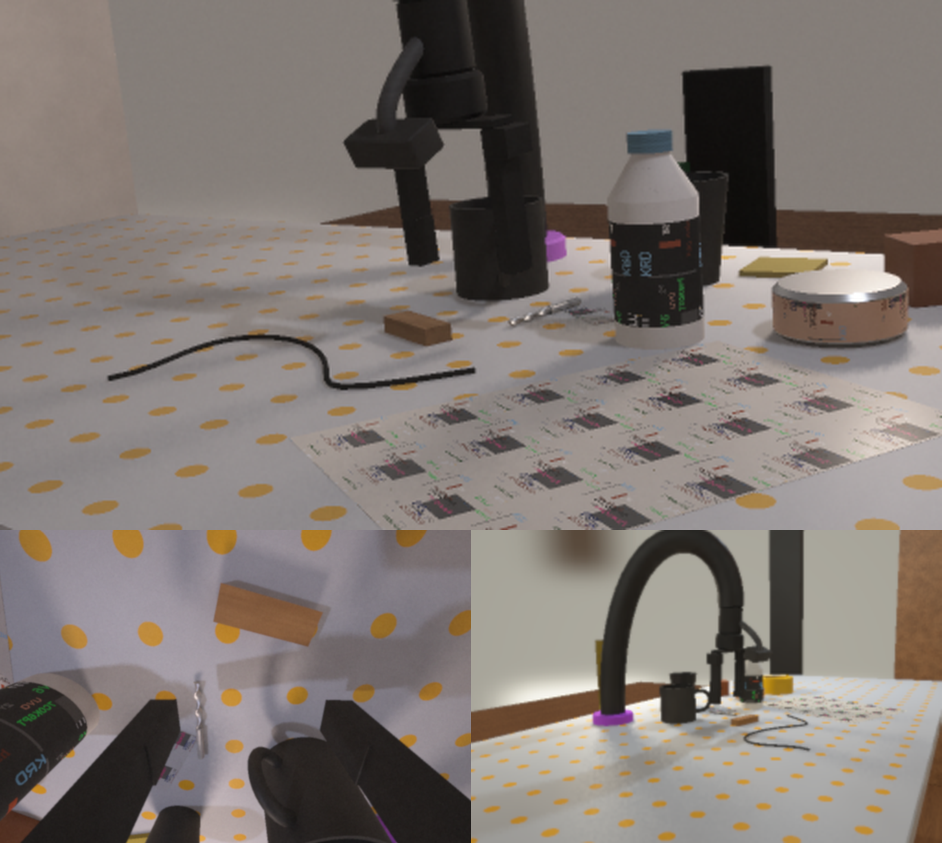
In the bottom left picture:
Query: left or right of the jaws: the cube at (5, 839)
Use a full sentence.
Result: To reach the cube at (5, 839), the hand has to go left.
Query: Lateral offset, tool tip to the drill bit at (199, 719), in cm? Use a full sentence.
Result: For the fingers to line up with the drill bit at (199, 719), the hand should shift 3.9 cm to the left.
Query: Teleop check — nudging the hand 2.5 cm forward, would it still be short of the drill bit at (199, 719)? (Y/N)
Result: Y
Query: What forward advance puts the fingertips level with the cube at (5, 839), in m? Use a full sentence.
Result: The fingertips would draw level with the cube at (5, 839) after a forward move of 0.034 m.
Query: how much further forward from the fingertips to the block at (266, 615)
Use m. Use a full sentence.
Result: Counting only the direction the gripper points, the block at (266, 615) is ahead of the jaw tips by 0.027 m.
